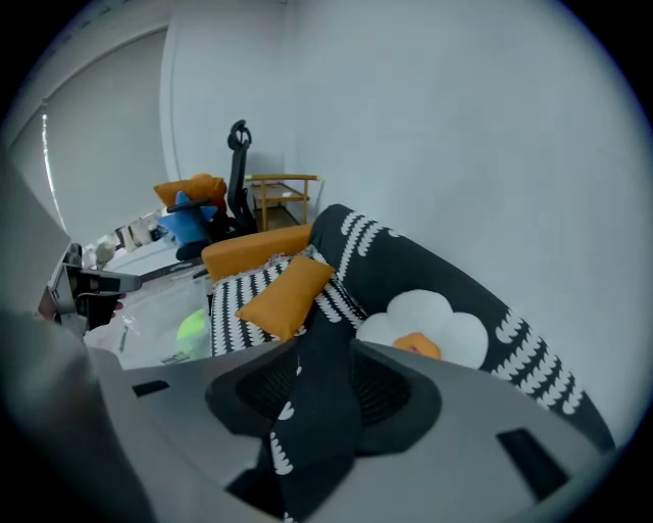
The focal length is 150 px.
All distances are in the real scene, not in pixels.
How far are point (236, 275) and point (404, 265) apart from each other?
689 mm

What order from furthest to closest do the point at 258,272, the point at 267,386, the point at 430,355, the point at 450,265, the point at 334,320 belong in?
the point at 258,272, the point at 334,320, the point at 450,265, the point at 430,355, the point at 267,386

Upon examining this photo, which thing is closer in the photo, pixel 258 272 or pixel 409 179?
pixel 409 179

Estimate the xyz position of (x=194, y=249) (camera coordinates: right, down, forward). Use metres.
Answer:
(-0.772, -0.093, 0.760)

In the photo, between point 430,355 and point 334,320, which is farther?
point 334,320

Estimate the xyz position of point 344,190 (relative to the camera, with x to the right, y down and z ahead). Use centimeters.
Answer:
(9.1, -34.1, 66.3)

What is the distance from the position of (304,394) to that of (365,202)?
64.7 centimetres

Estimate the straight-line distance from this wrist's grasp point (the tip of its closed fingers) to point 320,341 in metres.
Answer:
0.37

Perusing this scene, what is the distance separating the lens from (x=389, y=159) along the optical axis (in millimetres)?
411

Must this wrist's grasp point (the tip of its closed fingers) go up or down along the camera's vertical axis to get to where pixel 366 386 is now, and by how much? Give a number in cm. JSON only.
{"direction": "down", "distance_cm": 1.8}

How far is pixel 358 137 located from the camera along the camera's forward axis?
1.590 ft

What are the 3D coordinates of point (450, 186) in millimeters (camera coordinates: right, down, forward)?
(297, -186, 283)

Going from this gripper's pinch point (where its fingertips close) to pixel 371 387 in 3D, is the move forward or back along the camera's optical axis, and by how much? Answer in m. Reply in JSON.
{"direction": "back", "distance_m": 0.035}

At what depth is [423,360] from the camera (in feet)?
0.20

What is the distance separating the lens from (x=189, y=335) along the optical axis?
62.7cm

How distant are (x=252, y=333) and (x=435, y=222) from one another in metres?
0.63

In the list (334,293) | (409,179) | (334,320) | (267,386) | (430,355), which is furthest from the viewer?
(334,293)

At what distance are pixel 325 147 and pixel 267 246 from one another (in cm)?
59.3

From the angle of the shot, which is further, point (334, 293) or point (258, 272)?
point (258, 272)

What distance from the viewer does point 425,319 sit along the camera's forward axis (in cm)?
28.9

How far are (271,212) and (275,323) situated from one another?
1.11 m

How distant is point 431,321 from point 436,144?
417 mm

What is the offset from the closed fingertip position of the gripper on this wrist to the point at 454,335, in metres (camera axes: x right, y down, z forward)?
(0.262, 0.085, 0.129)

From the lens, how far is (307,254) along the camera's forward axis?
77.4 cm

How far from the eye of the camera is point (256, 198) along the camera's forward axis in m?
0.73

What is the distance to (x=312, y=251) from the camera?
2.542ft

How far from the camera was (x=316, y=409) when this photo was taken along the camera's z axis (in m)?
0.28
